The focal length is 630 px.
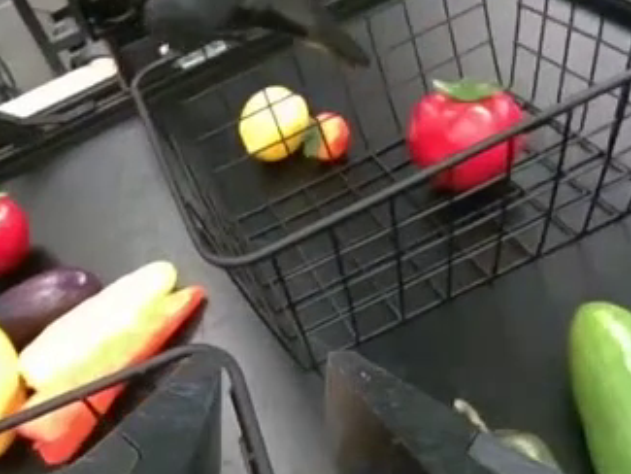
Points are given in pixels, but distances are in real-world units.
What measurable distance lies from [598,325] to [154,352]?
246 millimetres

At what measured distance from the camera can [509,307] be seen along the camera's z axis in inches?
14.28

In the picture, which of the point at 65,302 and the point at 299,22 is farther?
the point at 65,302

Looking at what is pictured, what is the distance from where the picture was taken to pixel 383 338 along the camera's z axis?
367mm

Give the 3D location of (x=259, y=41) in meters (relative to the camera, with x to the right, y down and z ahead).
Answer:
(-0.060, -0.198, 0.657)

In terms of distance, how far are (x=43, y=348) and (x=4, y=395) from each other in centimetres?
3.7

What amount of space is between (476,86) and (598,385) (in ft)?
0.64

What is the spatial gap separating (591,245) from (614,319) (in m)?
0.10

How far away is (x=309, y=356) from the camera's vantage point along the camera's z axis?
363 millimetres

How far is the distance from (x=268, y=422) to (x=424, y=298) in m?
0.12

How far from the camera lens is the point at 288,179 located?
0.50 meters

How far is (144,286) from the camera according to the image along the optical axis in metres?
0.41

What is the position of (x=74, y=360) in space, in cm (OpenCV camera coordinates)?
(-14.6, 7.4, 36.5)

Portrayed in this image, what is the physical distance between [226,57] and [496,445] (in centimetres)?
62.7

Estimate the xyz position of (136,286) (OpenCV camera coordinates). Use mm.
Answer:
(-118, 33, 406)

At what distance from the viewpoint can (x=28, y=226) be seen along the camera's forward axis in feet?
1.64

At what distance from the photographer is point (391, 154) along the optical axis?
49.0 cm

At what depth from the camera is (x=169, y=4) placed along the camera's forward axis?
279 millimetres

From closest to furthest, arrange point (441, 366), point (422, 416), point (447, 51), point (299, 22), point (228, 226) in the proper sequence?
point (422, 416) → point (299, 22) → point (441, 366) → point (228, 226) → point (447, 51)

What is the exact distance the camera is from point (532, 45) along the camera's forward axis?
0.55 meters

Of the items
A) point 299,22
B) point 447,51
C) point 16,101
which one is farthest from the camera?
point 16,101

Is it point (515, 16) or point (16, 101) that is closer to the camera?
point (515, 16)

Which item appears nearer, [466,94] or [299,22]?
[299,22]
